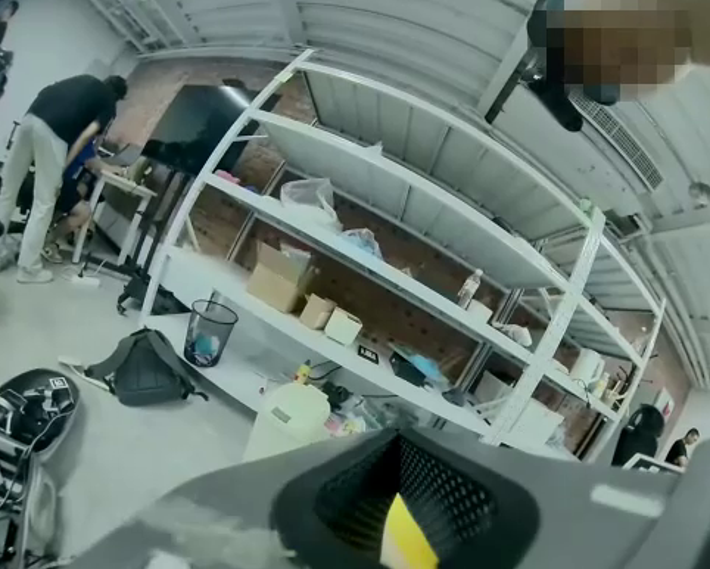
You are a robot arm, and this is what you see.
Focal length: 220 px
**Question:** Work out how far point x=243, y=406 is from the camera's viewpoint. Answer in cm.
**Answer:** Roughly 104.6 centimetres

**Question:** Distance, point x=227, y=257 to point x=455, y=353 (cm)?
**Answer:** Roughly 178.8 centimetres

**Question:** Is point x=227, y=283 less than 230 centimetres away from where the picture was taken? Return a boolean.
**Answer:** True

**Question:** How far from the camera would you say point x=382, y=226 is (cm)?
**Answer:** Roughly 153.8 centimetres

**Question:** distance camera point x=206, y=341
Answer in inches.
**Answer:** Roughly 36.6 inches

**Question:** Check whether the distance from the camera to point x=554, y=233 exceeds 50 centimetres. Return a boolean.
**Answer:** True

